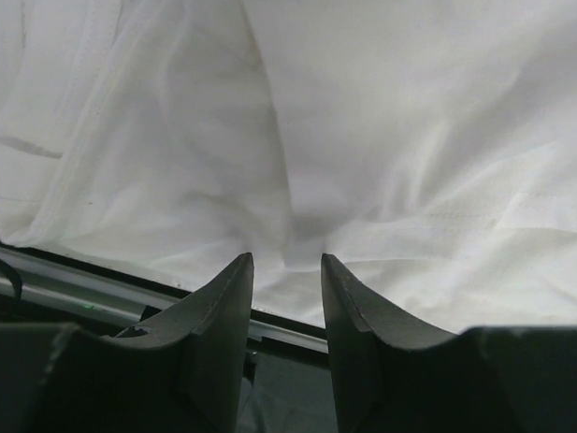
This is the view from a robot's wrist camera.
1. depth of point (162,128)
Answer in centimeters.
12.8
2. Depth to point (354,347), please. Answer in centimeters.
7.8
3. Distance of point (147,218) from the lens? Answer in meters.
0.150
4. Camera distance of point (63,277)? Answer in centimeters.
18.4
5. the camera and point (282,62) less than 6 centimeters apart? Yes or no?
No
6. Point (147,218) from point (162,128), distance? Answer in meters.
0.040
